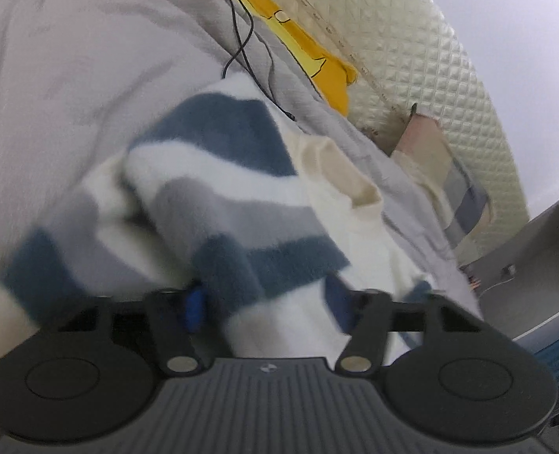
How much depth separates the surface at (23, 240) from the surface at (365, 167), in mm? Return JSON. Answer: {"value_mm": 487}
Depth estimate for the surface at (373, 349), please. Use mm. Return JSON. Answer: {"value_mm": 69}
If I drew a straight line from the surface at (373, 349) to the surface at (23, 240), how long would it be, in mm? Return JSON. Answer: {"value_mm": 142}
Let me know the depth of the surface at (383, 149). Use mm. Return JSON. Answer: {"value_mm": 1027}
Say which is more distant from the camera: the surface at (104, 301) or the surface at (454, 33). Return JSON. Answer: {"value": "surface at (454, 33)"}
